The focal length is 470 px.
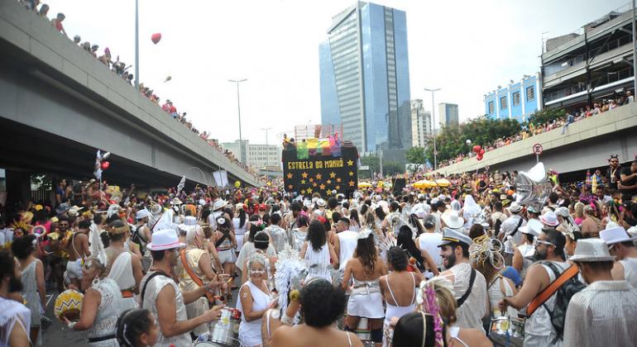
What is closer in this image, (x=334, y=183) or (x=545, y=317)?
(x=545, y=317)

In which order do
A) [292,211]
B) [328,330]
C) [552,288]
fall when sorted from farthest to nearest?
[292,211], [552,288], [328,330]

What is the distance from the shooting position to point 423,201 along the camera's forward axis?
1534cm

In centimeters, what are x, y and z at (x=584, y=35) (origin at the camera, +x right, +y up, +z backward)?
(2599, 1354, -4638)

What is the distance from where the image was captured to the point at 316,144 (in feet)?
71.3

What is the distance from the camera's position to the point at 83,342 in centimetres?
738

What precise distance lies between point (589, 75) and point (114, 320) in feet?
167

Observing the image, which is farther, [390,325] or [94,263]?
[94,263]

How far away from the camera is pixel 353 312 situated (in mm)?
5605

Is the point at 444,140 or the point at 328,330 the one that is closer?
the point at 328,330

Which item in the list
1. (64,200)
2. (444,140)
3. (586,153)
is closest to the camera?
(64,200)

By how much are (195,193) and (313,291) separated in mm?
22181

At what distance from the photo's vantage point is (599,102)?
4425 centimetres

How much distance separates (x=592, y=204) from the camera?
11.5 metres

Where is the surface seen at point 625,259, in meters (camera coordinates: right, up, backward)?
(2.85, -0.80, -4.41)

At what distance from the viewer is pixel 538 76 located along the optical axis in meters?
75.9

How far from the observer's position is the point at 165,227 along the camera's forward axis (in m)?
6.52

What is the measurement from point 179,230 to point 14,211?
41.5ft

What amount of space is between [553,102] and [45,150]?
5126cm

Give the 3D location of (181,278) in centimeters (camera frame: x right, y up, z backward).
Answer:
(-166, -127, -575)

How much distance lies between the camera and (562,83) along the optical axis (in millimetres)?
50531

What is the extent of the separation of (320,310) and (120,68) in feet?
62.4

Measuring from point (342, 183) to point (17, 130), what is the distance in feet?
41.3
